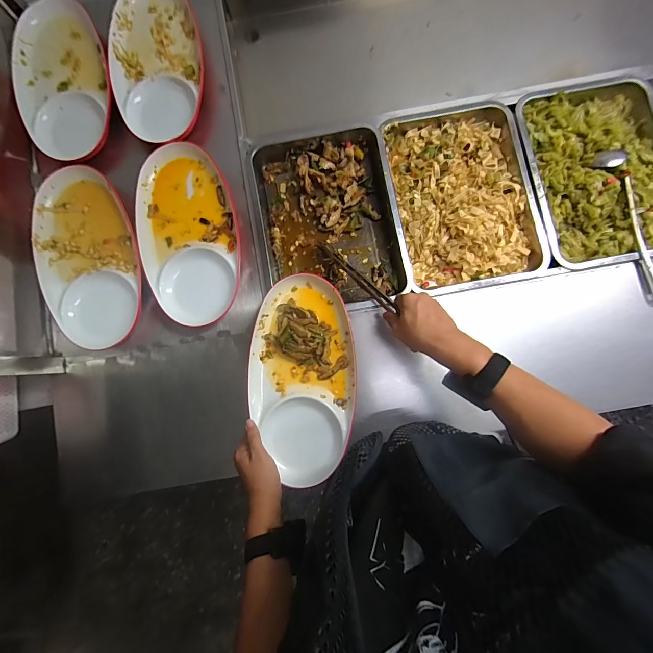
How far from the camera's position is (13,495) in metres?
1.374

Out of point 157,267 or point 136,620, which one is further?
point 136,620

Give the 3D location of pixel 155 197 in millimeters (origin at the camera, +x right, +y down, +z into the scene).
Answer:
(-329, -249, 638)

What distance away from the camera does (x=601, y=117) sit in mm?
654

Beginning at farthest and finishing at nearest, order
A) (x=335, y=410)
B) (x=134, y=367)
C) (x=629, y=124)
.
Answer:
1. (x=629, y=124)
2. (x=134, y=367)
3. (x=335, y=410)

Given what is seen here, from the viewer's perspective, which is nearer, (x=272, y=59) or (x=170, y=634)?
(x=272, y=59)

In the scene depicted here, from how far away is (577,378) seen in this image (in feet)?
1.896

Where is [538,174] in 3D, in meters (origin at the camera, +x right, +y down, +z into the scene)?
(0.395, -0.282, 0.616)

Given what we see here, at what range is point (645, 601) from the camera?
0.178 metres

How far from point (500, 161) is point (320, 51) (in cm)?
47.0

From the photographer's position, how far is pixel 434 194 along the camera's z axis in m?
0.628

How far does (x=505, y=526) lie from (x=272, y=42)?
3.165 ft

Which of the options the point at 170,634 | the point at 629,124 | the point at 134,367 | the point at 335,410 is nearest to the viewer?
the point at 335,410

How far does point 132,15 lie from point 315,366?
0.814 m

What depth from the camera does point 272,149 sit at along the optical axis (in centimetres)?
71.1

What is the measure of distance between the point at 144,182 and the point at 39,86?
325 mm

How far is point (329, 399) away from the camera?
55.8 cm

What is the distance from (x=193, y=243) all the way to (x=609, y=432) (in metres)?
0.647

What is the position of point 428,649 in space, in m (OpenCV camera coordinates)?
(0.071, 0.224, 0.230)

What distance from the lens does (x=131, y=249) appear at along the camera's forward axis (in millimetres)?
624

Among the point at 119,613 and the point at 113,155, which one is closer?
the point at 113,155

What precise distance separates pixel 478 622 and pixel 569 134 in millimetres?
794

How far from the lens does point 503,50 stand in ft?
2.352
